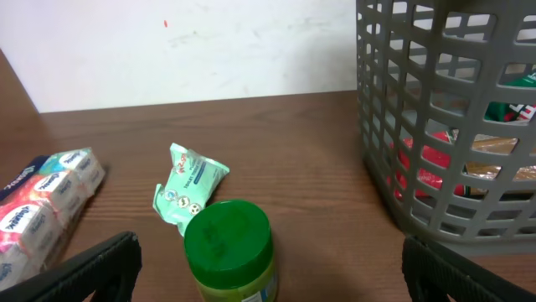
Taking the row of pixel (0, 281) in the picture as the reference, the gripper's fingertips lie above it.
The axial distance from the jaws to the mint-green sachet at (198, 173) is 22.0 cm.
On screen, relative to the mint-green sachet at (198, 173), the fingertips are lower.
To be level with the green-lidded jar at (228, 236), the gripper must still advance 8.4 cm.
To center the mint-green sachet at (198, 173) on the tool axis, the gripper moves 8.8 cm to the left and 10.0 cm down.
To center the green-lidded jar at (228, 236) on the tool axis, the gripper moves 3.0 cm to the left and 7.4 cm down.
